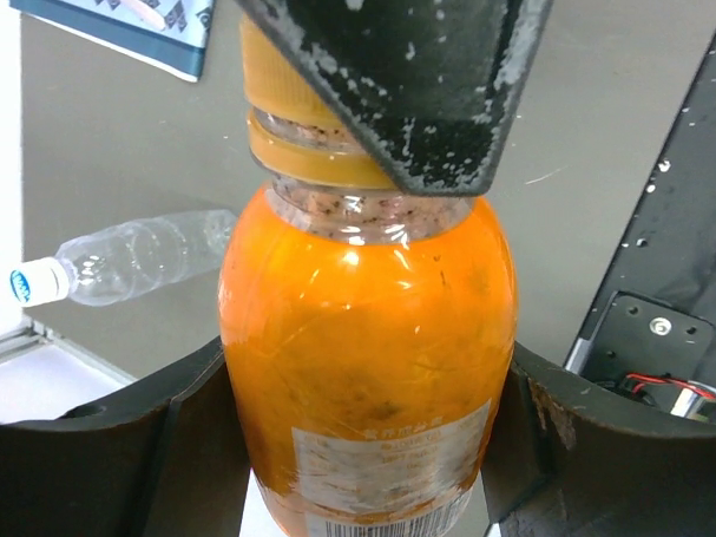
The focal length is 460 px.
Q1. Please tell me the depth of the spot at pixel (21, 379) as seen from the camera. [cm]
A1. Approximately 67.5 centimetres

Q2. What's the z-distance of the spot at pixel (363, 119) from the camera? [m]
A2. Approximately 0.051 metres

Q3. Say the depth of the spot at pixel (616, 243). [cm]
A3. Approximately 35.0 centimetres

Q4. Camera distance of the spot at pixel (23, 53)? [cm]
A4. Approximately 56.7 centimetres

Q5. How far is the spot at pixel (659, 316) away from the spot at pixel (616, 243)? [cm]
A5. Approximately 6.3 centimetres

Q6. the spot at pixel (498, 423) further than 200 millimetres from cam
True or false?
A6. False

